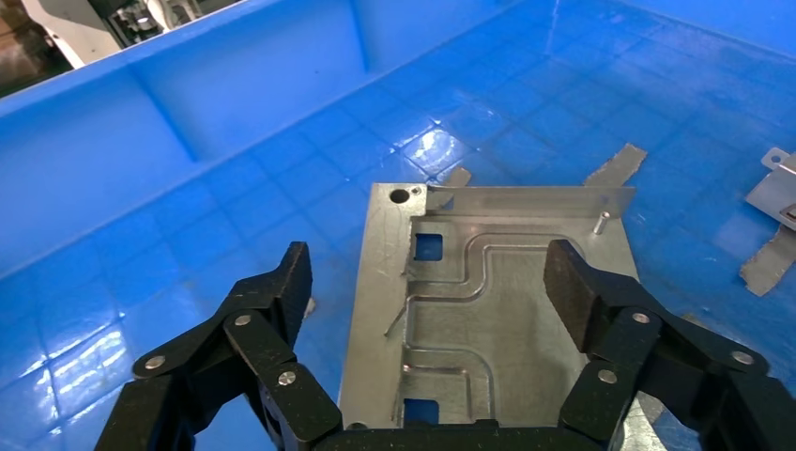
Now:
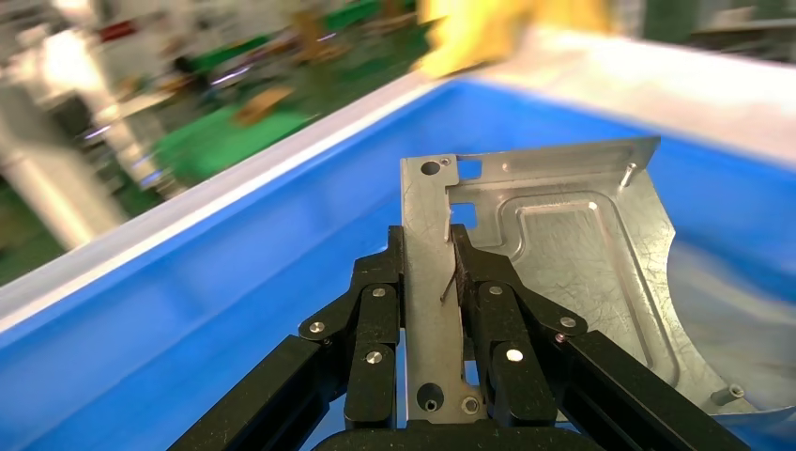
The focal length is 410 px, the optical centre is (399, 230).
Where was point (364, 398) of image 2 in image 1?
on the gripper
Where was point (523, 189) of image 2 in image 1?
moved
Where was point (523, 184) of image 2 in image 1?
moved
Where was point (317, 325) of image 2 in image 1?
on the gripper
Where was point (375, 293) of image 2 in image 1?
on the gripper
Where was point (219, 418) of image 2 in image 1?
on the gripper
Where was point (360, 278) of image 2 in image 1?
on the gripper
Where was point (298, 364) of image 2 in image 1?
on the gripper
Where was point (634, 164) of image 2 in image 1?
moved
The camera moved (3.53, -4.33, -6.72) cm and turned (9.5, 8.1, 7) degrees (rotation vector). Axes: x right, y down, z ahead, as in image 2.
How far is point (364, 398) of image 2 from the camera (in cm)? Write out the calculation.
Match in image 1: it moves with the camera, so can't triangulate
Depth: about 8.6 cm
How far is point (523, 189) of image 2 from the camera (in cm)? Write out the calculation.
Match in image 1: it moved, so can't triangulate
Depth: about 19.3 cm
